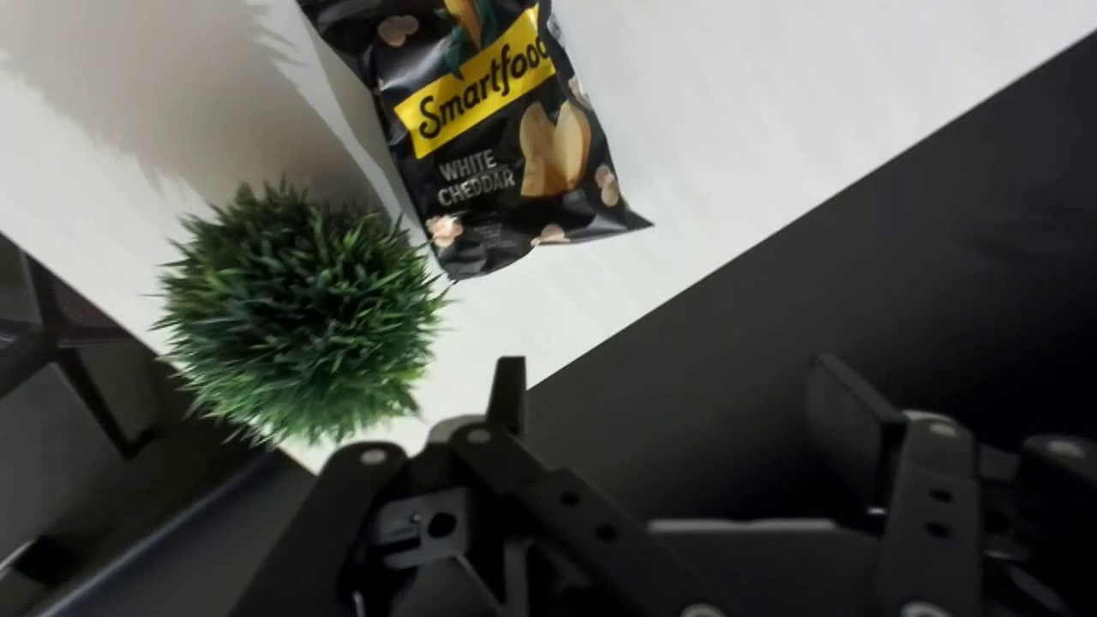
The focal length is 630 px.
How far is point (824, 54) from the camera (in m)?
0.308
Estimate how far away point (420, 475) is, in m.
0.116
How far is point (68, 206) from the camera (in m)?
0.378
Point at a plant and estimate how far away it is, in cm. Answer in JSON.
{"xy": [300, 309], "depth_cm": 27.5}
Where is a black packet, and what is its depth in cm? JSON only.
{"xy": [488, 138], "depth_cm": 30.9}
